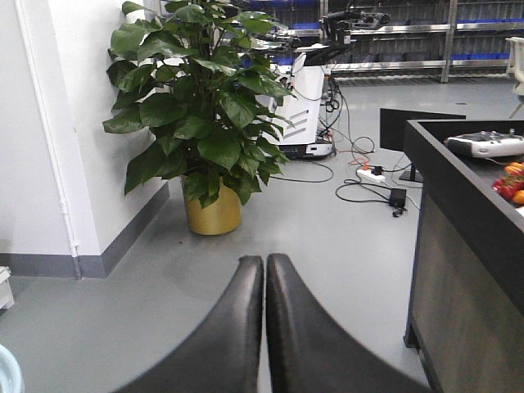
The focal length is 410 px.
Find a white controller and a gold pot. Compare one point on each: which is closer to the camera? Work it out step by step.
White controller: at (490, 145), depth ~ 98.1 cm
Gold pot: at (214, 211), depth ~ 201.4 cm
Comparison: 98.1 < 201.4
Closer to the camera: white controller
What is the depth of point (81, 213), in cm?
168.2
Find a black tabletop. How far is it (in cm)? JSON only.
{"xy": [458, 164], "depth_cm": 84.6}
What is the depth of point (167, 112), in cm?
168.8
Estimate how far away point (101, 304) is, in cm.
160.3
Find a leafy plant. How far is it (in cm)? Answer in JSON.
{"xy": [205, 107], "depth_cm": 183.1}
